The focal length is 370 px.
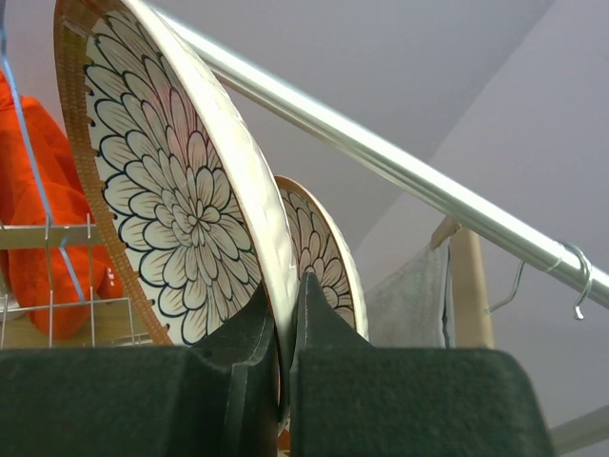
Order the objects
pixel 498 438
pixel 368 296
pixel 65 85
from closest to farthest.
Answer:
pixel 498 438, pixel 65 85, pixel 368 296

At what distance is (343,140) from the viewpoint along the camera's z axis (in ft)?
0.686

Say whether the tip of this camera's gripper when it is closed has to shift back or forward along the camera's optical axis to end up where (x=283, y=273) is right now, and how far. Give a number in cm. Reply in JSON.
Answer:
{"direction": "back", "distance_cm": 5.1}

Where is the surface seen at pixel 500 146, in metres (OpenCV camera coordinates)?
(0.297, -0.130, 0.571)

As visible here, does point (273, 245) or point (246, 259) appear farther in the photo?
point (246, 259)

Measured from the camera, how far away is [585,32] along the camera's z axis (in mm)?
477

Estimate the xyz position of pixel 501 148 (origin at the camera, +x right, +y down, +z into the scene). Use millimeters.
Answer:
(298, -126, 567)

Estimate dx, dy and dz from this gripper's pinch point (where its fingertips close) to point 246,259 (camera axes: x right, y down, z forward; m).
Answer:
(-0.023, -0.006, 0.031)

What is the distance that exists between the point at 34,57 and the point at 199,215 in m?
0.438

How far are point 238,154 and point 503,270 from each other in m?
0.546

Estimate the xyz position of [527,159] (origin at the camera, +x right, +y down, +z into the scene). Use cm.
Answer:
(31.4, -10.1, 52.7)

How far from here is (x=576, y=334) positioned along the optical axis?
1.432 ft

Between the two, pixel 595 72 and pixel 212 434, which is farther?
pixel 595 72

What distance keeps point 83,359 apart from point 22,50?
0.584 meters

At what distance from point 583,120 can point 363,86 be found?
0.295 metres

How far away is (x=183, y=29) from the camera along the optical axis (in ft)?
0.682

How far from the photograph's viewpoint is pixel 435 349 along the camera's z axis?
33mm

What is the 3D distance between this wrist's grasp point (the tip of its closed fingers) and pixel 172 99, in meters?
0.096

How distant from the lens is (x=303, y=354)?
0.110 ft

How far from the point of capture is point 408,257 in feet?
2.393

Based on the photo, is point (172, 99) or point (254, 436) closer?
point (254, 436)

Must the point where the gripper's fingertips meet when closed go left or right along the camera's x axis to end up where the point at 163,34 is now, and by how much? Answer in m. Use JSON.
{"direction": "left", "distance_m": 0.030}

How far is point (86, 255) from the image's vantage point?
14.51 inches

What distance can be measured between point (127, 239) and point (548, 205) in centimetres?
50.6

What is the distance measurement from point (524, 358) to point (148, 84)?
538 millimetres

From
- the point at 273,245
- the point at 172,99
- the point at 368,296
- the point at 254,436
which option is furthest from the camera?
the point at 368,296

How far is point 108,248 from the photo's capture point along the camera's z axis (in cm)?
24.9
